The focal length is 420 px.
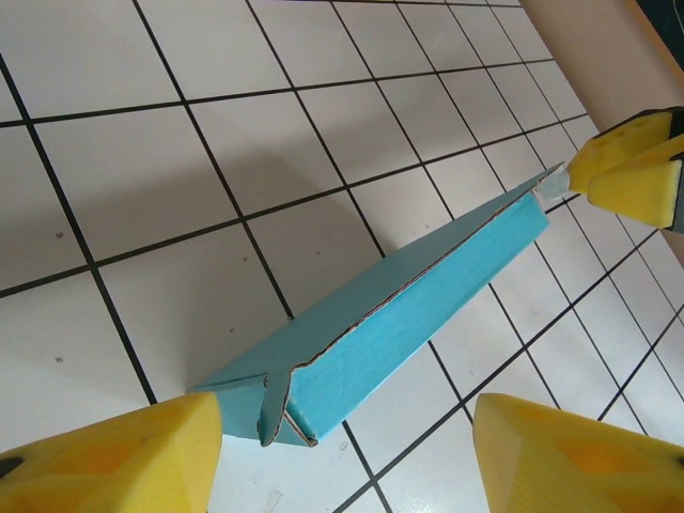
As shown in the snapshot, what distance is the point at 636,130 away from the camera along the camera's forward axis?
23.6 centimetres

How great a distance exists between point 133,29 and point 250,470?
32.2 centimetres

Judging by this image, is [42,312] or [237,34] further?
[237,34]

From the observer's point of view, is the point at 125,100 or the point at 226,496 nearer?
the point at 226,496

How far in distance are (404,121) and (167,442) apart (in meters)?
0.408

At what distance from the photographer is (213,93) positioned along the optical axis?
32.9cm

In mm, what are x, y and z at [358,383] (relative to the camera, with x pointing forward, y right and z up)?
(157, 7, -46)

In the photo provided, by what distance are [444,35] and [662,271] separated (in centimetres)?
43.5

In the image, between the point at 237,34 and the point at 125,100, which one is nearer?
the point at 125,100

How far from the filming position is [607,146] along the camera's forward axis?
0.239 metres

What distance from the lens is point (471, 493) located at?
1.028ft

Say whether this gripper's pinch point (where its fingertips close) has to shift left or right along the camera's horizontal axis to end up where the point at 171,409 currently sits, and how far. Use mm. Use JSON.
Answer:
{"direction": "left", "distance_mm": 34}

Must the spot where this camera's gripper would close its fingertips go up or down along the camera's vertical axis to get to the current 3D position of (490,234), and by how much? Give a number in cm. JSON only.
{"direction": "up", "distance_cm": 4.7}

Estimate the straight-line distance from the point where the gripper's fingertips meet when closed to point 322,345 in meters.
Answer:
0.054

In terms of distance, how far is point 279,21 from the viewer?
0.391 metres

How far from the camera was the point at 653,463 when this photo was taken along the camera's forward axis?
0.202 ft

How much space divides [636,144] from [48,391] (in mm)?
345

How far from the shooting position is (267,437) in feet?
0.403

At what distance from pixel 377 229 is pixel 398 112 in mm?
142

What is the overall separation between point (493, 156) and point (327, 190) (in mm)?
235

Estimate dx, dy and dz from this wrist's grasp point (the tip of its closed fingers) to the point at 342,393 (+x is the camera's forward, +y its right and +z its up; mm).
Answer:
(60, -1, -15)

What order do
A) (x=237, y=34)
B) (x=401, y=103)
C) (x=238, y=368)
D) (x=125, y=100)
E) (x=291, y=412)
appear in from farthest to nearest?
(x=401, y=103), (x=237, y=34), (x=125, y=100), (x=238, y=368), (x=291, y=412)

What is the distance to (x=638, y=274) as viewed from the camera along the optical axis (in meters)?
0.544

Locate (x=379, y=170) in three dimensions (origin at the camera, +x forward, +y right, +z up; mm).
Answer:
(386, 36, 81)

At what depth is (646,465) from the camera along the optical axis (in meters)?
0.061

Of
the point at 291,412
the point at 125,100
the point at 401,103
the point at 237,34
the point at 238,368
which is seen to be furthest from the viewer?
the point at 401,103

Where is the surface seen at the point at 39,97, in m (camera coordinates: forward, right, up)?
(0.265, -0.191, 0.102)
